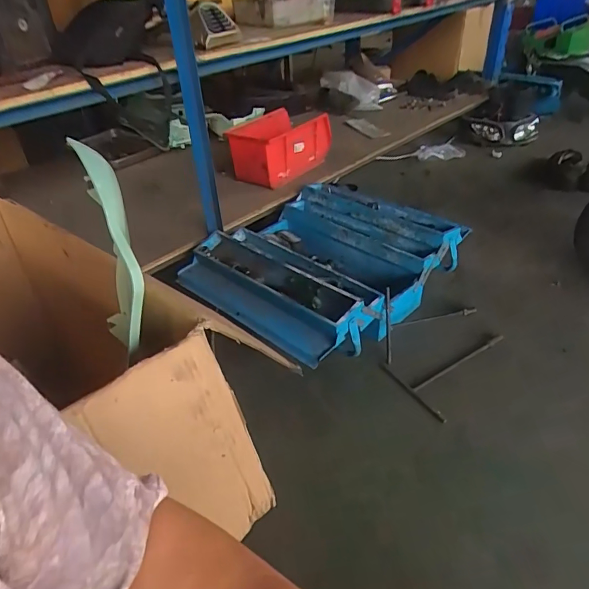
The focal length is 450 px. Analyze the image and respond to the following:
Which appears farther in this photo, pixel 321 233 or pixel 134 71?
pixel 321 233

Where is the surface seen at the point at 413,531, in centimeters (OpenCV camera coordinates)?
(20.2, 40.1, 76.0)

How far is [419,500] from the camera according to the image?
2.535 ft

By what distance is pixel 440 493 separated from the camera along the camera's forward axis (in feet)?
2.529

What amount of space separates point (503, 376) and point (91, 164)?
899mm

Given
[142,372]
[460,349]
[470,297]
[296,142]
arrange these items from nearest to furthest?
[142,372]
[460,349]
[470,297]
[296,142]

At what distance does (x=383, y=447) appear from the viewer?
81.2 centimetres

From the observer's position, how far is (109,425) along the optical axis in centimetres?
41.0

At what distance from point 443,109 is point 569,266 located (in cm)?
109.1

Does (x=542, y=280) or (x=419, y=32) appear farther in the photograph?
(x=419, y=32)

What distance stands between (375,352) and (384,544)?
416mm

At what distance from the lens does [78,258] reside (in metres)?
0.696

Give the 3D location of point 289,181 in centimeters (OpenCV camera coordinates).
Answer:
(-1.8, -36.9, 147.1)

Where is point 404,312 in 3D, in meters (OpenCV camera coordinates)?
(0.267, 0.044, 1.092)

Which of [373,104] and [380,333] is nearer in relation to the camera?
[380,333]

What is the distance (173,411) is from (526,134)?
6.846ft

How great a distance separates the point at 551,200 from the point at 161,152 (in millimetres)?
1291

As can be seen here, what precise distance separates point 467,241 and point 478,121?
39.17 inches

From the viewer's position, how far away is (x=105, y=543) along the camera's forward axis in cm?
25.8

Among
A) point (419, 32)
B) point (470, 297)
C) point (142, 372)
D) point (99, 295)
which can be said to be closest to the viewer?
point (142, 372)

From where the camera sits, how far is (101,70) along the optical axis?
865mm

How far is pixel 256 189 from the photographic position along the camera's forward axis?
4.496ft

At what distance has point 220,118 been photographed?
5.402 feet
